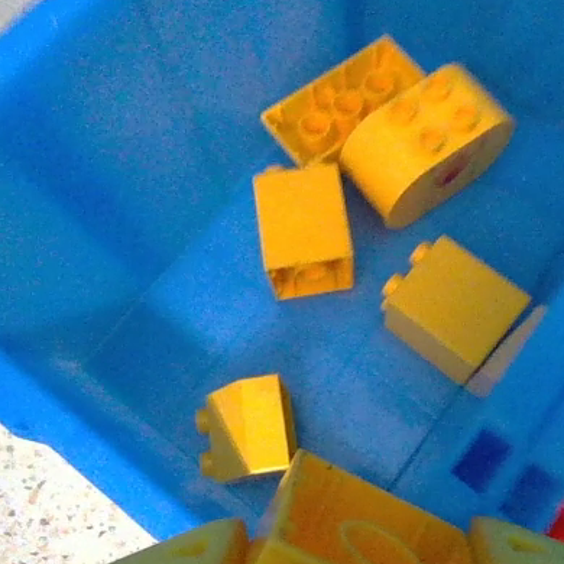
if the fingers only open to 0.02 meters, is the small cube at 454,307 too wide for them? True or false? true
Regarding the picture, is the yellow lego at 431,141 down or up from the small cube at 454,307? up
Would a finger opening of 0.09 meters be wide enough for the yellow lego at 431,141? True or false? true
